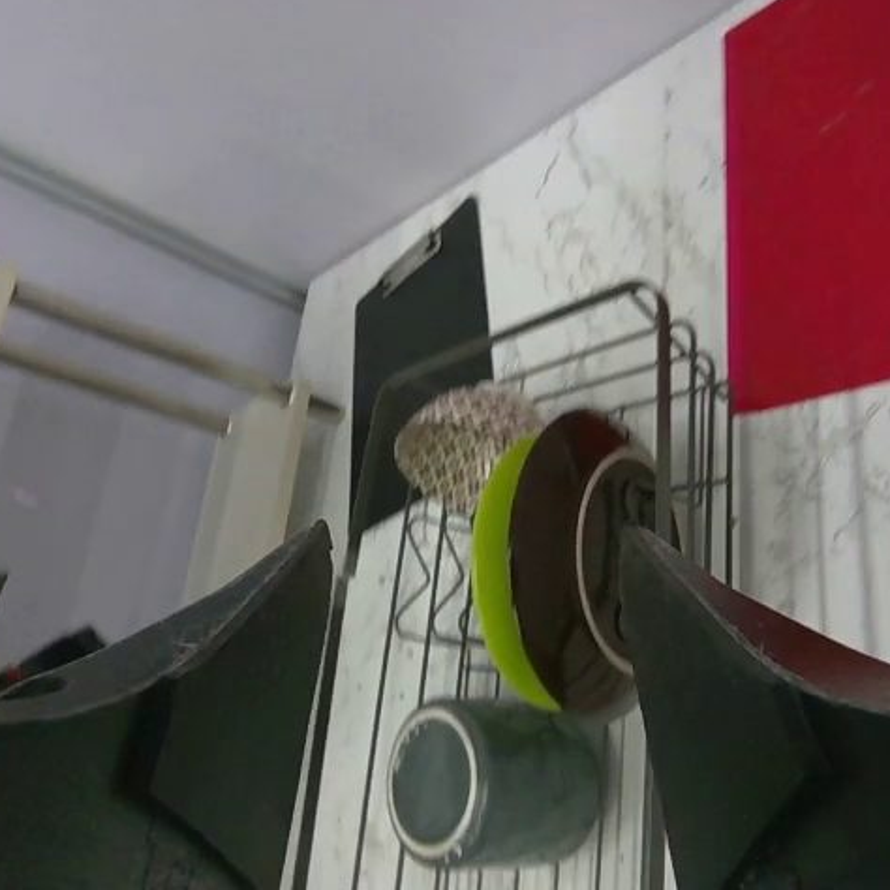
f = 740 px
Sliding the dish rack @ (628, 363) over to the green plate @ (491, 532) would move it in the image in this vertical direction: down.
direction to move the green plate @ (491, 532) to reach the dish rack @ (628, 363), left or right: right
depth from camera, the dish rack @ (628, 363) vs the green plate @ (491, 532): farther
